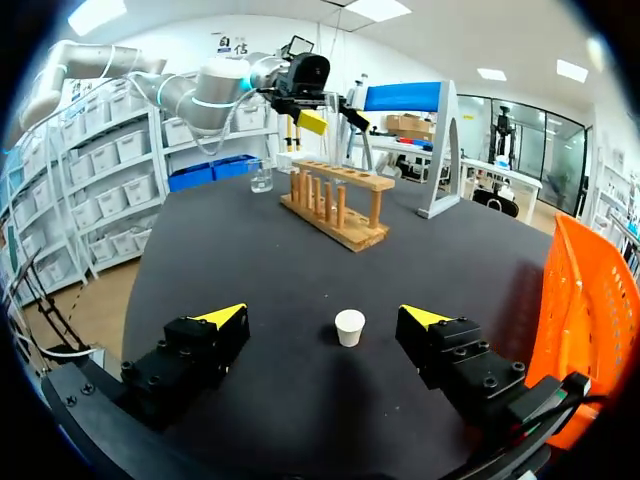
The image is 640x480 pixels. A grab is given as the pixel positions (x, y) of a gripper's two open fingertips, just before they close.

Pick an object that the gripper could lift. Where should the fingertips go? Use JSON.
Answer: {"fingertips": [[322, 331], [375, 334]]}

